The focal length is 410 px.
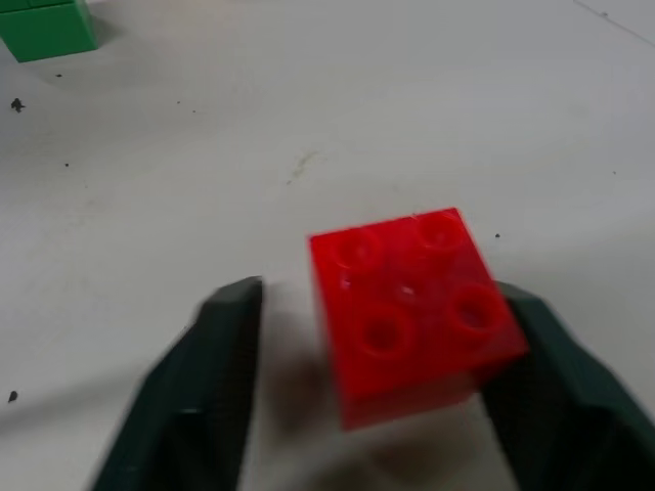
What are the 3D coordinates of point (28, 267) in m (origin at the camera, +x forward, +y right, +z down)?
(0.106, -0.078, 0.006)

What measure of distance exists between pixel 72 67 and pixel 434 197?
0.144 meters

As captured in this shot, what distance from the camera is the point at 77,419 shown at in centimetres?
8.4

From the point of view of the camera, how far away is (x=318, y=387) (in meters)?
0.088

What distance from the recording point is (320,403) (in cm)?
8.7

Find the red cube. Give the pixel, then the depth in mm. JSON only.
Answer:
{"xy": [408, 308], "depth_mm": 70}

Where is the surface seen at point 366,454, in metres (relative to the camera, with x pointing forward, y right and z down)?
(0.082, 0.009, 0.043)

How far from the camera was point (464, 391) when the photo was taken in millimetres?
80

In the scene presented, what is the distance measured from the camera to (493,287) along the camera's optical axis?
73 millimetres

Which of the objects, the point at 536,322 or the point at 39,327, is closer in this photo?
the point at 536,322

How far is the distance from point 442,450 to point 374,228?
0.154 ft

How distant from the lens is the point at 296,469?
0.079m

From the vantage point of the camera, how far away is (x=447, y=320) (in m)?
0.069

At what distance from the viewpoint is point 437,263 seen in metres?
0.074

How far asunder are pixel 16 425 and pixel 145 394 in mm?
42

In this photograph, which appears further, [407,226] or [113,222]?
[113,222]

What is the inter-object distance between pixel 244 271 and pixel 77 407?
0.152 feet

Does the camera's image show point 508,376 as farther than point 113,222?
No
